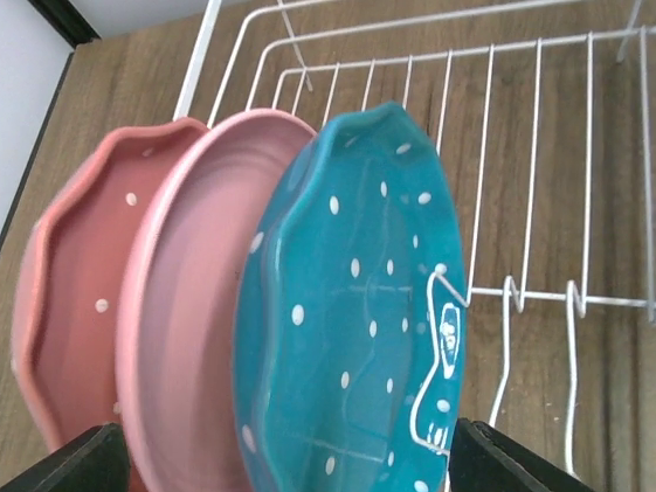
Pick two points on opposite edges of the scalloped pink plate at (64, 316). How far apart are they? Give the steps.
True span ≈ 12.6 cm
Opposite edges: (43, 433), (134, 127)
Apparent span = √((134 − 43)² + (433 − 127)²) = 319 px
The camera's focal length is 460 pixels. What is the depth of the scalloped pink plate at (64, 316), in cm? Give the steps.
Depth = focal length × true span / apparent span = 460 × 12.6 / 319 = 18.2 cm
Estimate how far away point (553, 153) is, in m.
0.313
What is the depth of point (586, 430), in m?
0.251
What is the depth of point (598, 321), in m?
0.268
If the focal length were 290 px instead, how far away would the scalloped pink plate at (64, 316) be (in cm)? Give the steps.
Depth = focal length × true span / apparent span = 290 × 12.6 / 319 = 11.5 cm
